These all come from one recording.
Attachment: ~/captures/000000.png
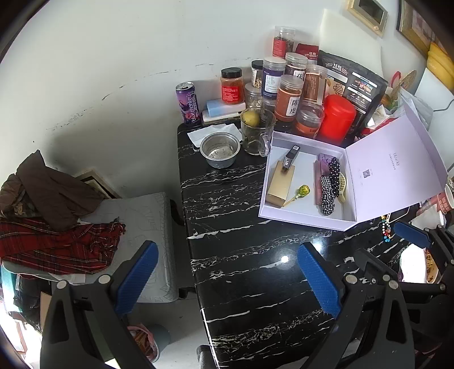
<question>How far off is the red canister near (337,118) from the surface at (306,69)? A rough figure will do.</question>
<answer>~6 in</answer>
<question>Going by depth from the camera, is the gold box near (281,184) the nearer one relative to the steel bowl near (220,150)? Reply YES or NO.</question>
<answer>YES</answer>
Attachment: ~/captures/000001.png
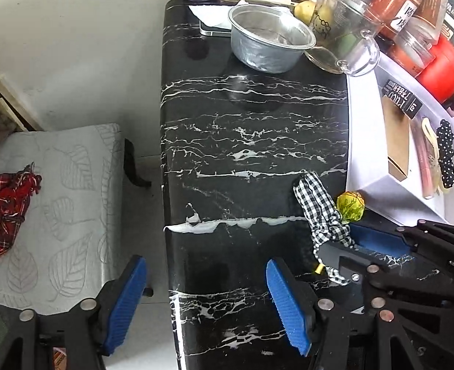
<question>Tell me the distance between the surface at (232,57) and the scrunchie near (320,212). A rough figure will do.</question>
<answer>~8 in</answer>
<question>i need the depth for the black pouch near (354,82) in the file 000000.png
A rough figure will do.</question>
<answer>~13 in</answer>
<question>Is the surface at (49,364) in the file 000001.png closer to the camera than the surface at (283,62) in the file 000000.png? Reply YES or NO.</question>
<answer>YES</answer>
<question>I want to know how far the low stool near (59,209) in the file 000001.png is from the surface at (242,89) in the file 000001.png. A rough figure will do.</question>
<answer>~18 in</answer>
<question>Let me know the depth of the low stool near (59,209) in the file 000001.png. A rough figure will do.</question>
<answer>~16 in</answer>
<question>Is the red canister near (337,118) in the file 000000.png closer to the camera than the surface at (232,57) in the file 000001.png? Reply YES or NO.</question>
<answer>NO</answer>
